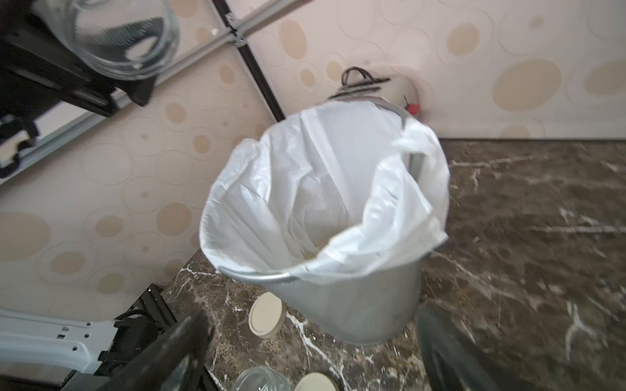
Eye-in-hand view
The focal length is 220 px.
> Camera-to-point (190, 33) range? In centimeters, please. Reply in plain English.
Relative to the camera, point (190, 33) sits at a depth of 68.0 cm.
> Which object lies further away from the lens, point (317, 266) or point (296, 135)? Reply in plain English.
Between point (317, 266) and point (296, 135), the greater distance from the camera belongs to point (296, 135).
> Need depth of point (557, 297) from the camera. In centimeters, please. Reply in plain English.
The camera is separated from point (557, 297) by 30.1 cm.
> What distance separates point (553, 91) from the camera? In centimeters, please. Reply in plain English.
From where the picture was taken, point (553, 91) is about 43.8 cm away.
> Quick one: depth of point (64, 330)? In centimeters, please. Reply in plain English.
Point (64, 330) is at a depth of 34.2 cm.
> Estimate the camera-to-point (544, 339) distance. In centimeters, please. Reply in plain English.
From the lens, point (544, 339) is about 28.2 cm away.
